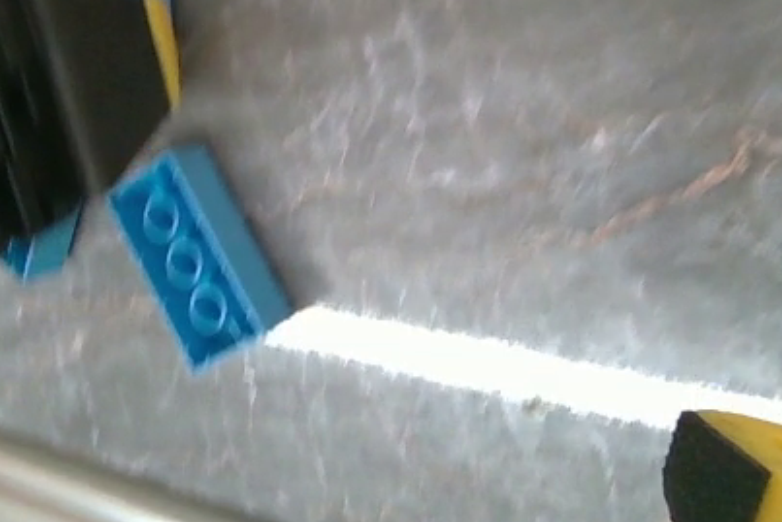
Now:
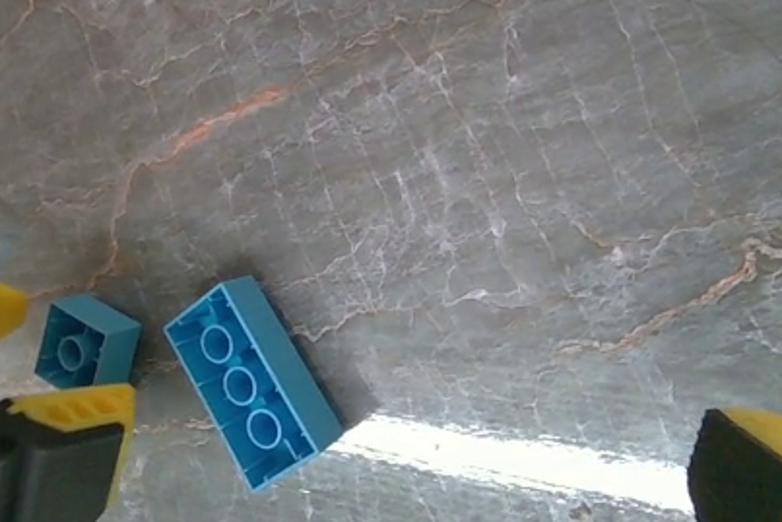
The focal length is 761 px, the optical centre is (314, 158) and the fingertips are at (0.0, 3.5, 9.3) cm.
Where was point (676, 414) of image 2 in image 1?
[644, 310]
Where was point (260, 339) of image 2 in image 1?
[207, 215]
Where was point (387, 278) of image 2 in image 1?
[349, 155]
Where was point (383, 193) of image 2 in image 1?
[350, 62]
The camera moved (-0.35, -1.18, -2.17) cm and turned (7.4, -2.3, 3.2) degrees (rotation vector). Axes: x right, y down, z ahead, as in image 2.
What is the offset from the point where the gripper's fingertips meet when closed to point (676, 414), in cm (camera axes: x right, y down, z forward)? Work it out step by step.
Match in image 1: (644, 310)
Lens distortion: small
Corrected for the turn = (644, 310) rotated by (-7.4, 2.3, -3.2) degrees = (704, 399)
Parallax in x = 704 - 676 = 28 px
Pixels from centre = 704 - 314 = 390 px
Depth = (focal length * move right - pixels from centre * move ahead) / parallax = (761 * (-0.35) - 390 * (-2.17)) / 28 = (-266.35 - (-846.3)) / 28 = 579.95 / 28 = 20.7 cm
Right of the camera = (x - centre x) * depth / focal length = (676 - 314) * 20.7 / 761 = 9.8 cm
Down from the camera = (y - centre y) * depth / focal length = (414 - 158) * 20.7 / 761 = 7.0 cm
From the fingertips = (right, down, depth) - fingertips = (9.8, 7.0, 20.7) - (0.0, 3.5, 9.3) = (9.8, 3.5, 11.4) cm
If I closed now, would that point be between the fingertips? no
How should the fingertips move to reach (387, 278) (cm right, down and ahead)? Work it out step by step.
Match in image 1: (349, 155)
Lens distortion: small
Corrected for the turn = (349, 155) rotated by (-7.4, 2.3, -3.2) degrees = (383, 251)
Parallax in y = 251 - 278 = -27 px
Pixels from centre = 251 - 158 = 93 px
Depth = (focal length * move down - pixels from centre * move ahead) / parallax = (761 * (-1.18) - 93 * (-2.17)) / (-27) = (-897.98 - (-201.81)) / (-27) = -696.17 / (-27) = 25.8 cm
Right of the camera = (x - centre x) * depth / focal length = (387 - 314) * 25.8 / 761 = 2.5 cm
Down from the camera = (y - centre y) * depth / focal length = (278 - 158) * 25.8 / 761 = 4.1 cm
From the fingertips = (right, down, depth) - fingertips = (2.5, 4.1, 25.8) - (0.0, 3.5, 9.3) = (2.5, 0.6, 16.5) cm
If I closed now, would that point be between the fingertips? no
